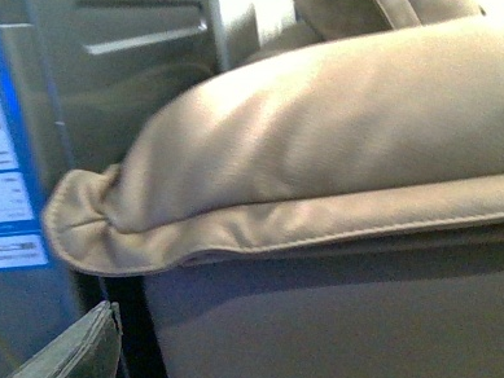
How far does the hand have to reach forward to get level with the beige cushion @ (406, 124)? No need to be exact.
7 in

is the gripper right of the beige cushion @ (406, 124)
No

